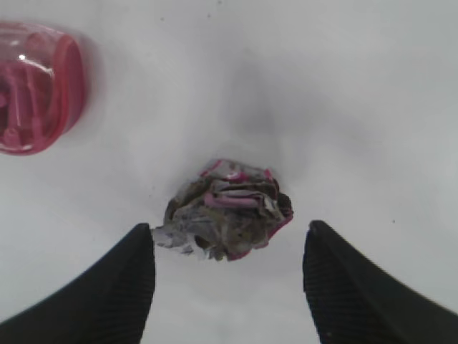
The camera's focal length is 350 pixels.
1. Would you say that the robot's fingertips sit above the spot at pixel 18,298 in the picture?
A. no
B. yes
B. yes
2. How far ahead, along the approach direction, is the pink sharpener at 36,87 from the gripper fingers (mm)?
8 millimetres
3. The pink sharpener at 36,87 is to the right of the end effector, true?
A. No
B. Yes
A. No
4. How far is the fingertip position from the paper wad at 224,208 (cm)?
0.8 centimetres
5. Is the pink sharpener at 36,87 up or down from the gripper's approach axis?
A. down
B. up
B. up
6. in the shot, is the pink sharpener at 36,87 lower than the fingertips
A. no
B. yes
A. no
